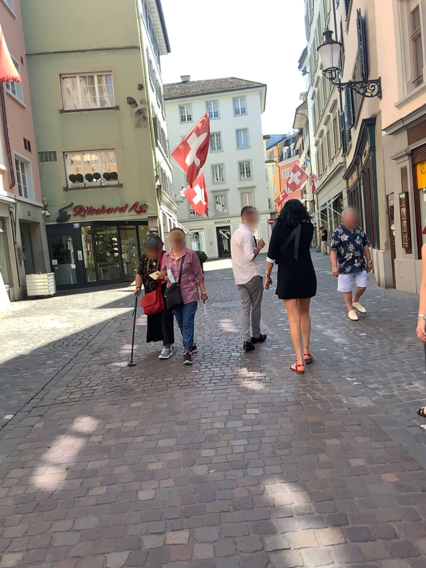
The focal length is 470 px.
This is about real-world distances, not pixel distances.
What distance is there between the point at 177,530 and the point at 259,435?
1.11 m

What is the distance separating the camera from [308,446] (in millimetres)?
2986

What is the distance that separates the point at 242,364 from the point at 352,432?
1.94 m

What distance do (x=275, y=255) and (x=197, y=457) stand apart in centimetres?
235

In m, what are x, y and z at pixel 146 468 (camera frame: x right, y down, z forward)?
(-0.41, 1.12, 2.84)

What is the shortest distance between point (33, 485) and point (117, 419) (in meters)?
0.98

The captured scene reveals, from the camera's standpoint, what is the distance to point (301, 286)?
462 cm

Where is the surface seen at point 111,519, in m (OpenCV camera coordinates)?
(-0.51, 1.17, 2.34)

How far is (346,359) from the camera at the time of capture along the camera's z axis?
16.0 ft

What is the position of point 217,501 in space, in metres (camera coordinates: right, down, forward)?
(0.02, 1.12, 2.41)

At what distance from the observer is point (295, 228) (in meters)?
4.60

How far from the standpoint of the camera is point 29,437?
3516 millimetres

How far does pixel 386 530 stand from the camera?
2111 millimetres

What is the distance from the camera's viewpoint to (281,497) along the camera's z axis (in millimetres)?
2416

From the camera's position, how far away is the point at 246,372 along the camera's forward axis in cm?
466

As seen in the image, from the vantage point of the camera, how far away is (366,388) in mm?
4016

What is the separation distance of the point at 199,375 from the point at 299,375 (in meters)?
0.98
